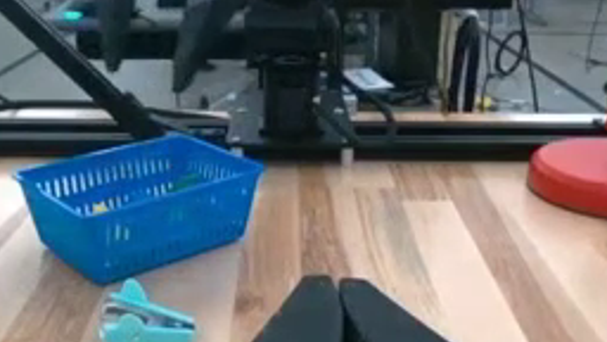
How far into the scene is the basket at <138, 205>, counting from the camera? 49.9 centimeters
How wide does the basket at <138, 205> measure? 15.7 centimeters
